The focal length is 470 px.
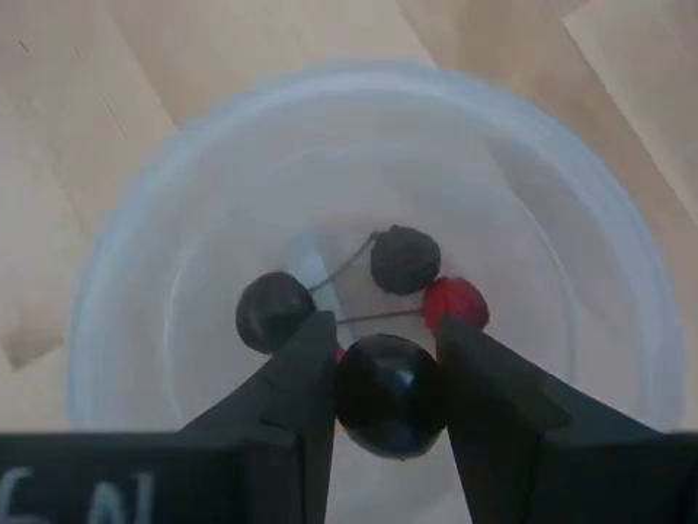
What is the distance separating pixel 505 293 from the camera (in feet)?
0.525

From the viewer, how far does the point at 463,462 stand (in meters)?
0.087

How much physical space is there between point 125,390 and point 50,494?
0.140m

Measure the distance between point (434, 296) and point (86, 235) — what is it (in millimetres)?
125

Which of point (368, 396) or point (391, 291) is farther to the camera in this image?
point (391, 291)

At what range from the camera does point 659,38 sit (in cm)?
16.8

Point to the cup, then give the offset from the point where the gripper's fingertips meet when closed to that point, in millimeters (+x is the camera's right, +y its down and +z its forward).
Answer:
[146, 232], offset (-82, -28, 56)

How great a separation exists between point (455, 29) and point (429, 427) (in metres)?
0.143

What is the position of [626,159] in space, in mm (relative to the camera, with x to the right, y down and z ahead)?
(98, -36, 165)

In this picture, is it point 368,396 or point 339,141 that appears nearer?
point 368,396

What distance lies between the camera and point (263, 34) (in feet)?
0.565

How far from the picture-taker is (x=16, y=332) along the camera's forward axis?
16.7 cm

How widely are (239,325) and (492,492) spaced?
94 millimetres

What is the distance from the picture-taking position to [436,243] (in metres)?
0.160

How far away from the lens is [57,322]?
0.548 ft

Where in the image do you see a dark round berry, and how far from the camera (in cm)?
(387, 393), 8.8 cm

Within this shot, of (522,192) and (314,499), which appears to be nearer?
(314,499)

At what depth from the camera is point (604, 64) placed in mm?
168

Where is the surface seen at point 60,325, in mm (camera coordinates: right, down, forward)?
(-103, 23, 167)
